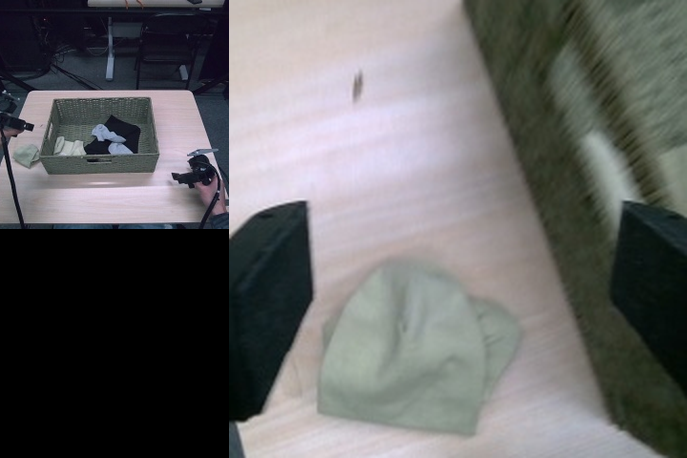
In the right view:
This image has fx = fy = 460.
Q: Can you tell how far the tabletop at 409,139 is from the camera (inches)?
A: Looks like 10.1 inches.
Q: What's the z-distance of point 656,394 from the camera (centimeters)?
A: 18.8 centimeters.
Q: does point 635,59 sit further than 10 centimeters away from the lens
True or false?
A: true
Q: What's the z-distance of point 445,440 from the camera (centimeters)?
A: It's 23.6 centimeters away.
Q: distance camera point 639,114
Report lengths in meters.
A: That's 0.141 meters.
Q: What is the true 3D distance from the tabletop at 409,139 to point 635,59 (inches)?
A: About 5.5 inches, straight-line.
